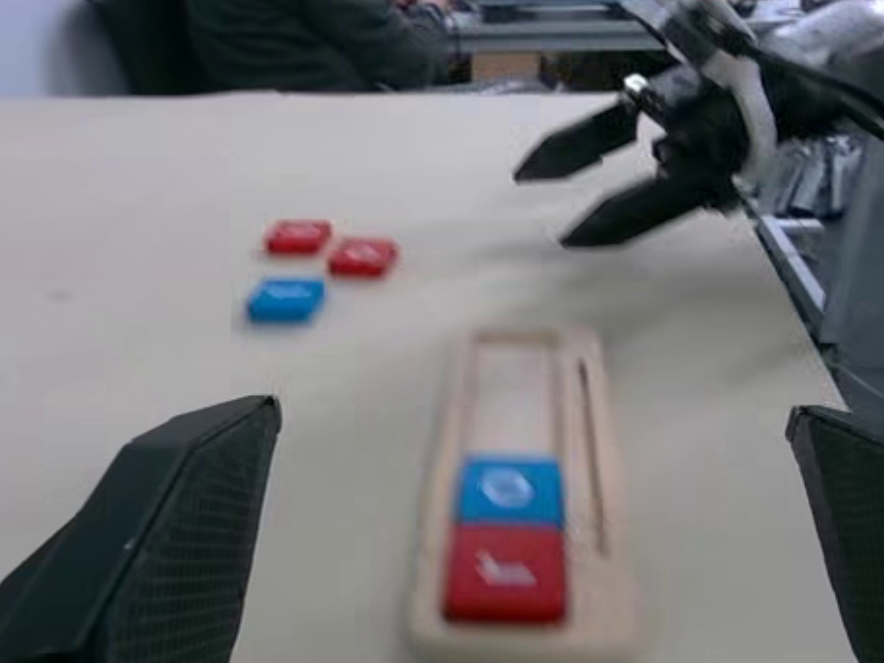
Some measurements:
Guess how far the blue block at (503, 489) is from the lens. 23.3 cm
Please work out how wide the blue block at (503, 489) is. 3.1 cm
